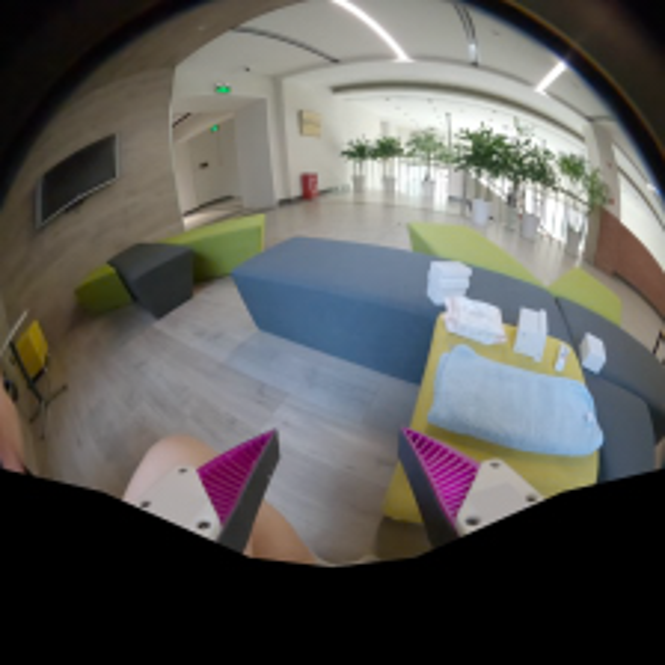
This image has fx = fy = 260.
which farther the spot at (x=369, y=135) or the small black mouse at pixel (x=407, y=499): can't see any small black mouse
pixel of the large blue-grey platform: (x=333, y=292)
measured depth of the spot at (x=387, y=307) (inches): 30.0
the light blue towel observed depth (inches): 13.4
